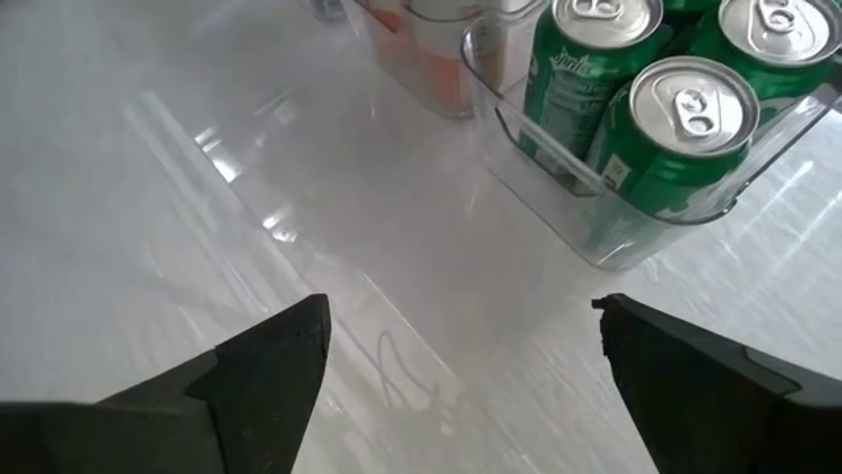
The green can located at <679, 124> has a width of 2.4in.
